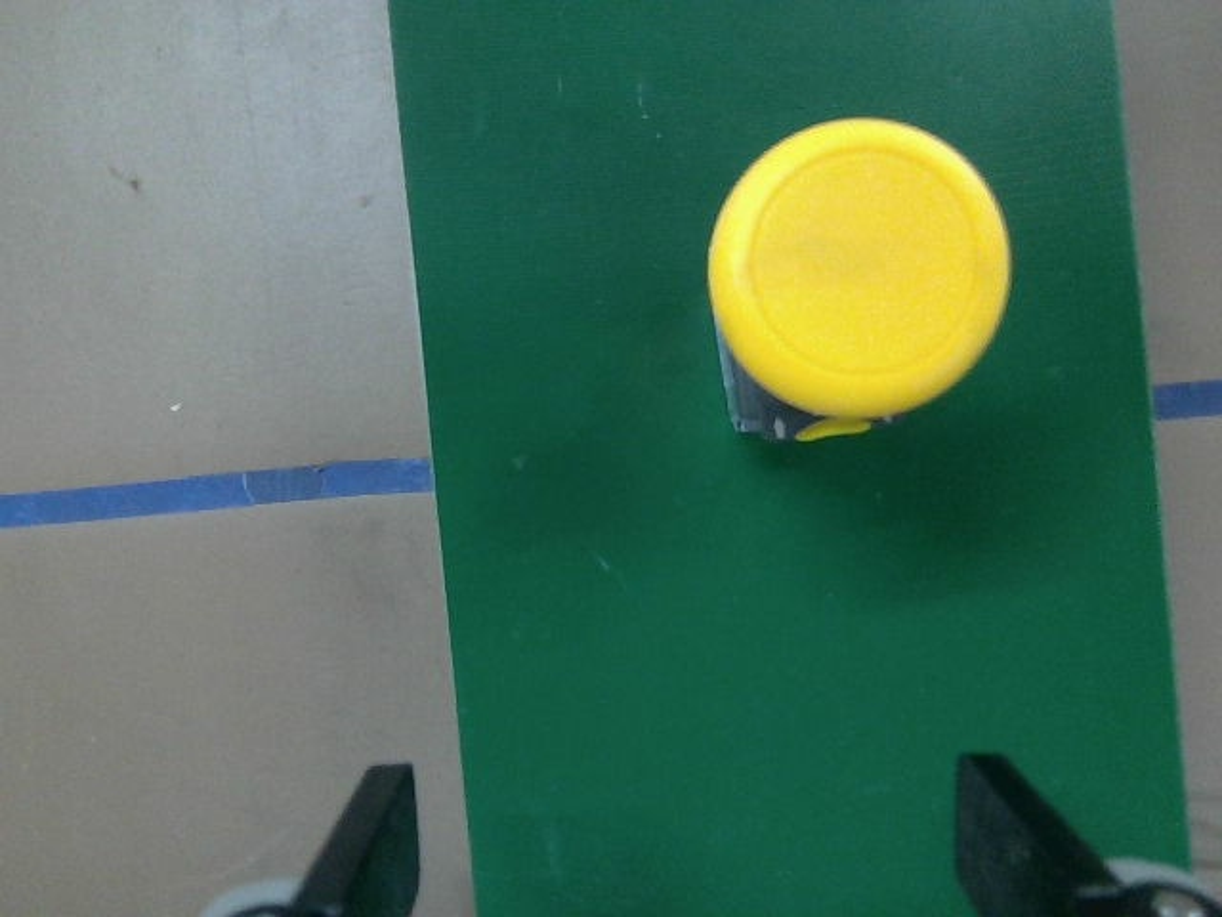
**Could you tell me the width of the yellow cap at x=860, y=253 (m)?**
0.044 meters

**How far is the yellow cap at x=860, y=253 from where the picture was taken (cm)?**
13.1 centimeters

